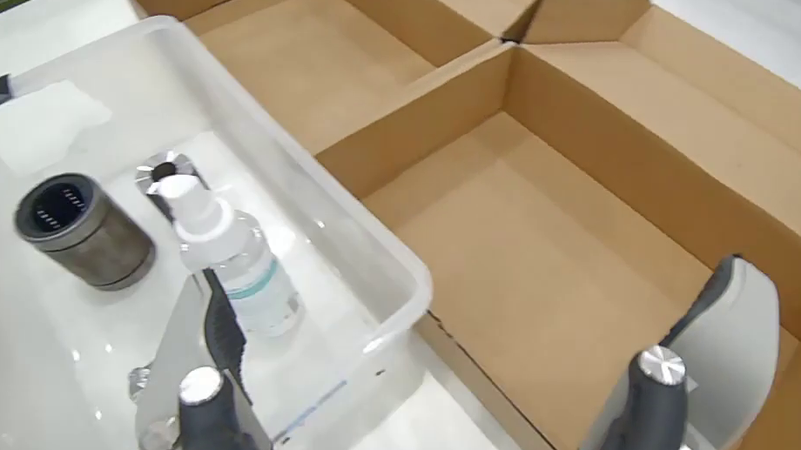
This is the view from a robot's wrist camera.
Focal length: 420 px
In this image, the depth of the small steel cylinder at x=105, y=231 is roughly 25.6 cm.
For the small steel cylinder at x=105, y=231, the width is 5.1 cm.
